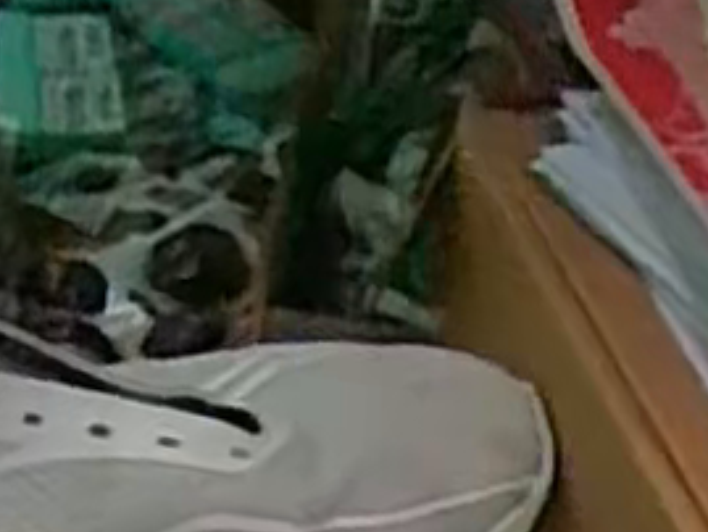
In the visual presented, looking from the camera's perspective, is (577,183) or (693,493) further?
(577,183)

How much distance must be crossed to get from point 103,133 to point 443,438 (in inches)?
36.63

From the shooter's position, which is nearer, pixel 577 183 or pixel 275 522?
pixel 275 522

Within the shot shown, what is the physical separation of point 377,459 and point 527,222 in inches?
4.21

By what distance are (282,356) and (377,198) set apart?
0.362m

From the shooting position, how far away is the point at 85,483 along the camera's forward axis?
44.4 cm

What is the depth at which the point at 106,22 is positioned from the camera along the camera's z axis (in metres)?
1.512

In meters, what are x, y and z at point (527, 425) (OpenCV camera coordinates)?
(0.048, 0.044, 0.495)

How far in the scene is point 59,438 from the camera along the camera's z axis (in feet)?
1.455

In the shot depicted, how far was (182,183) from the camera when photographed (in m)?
1.346

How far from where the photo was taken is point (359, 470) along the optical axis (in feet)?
1.548

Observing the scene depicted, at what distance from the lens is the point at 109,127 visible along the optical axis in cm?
138.2

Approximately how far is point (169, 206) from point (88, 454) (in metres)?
0.872

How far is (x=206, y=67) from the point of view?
1.484 metres

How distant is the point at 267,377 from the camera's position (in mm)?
504

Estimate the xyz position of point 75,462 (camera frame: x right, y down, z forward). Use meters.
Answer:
(-0.066, 0.047, 0.444)

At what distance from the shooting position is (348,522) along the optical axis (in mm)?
458

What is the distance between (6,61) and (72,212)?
245 millimetres

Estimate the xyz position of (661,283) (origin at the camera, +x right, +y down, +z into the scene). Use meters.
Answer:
(0.084, 0.005, 0.487)

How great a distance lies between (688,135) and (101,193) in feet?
2.817
